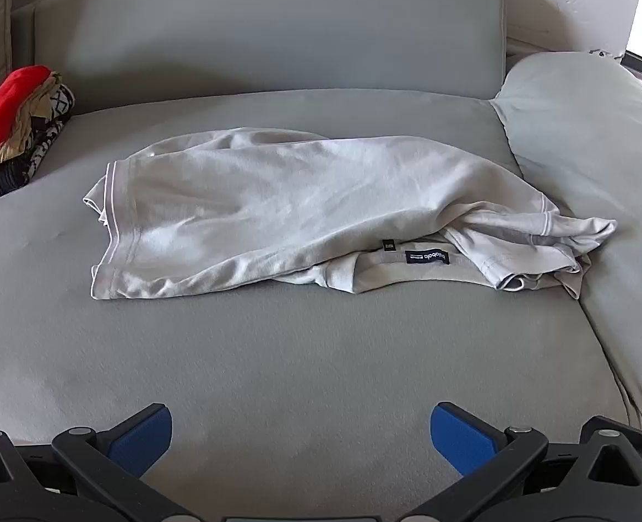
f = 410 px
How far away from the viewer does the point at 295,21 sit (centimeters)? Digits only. 57.7
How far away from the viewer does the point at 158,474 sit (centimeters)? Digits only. 19.0
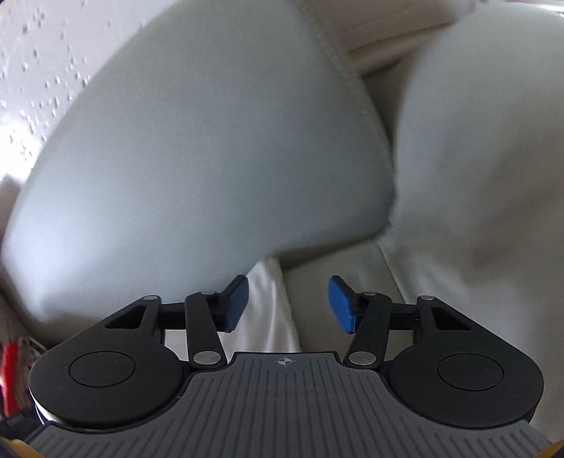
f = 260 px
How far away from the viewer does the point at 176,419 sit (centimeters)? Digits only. 3.8
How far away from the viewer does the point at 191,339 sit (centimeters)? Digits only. 6.4
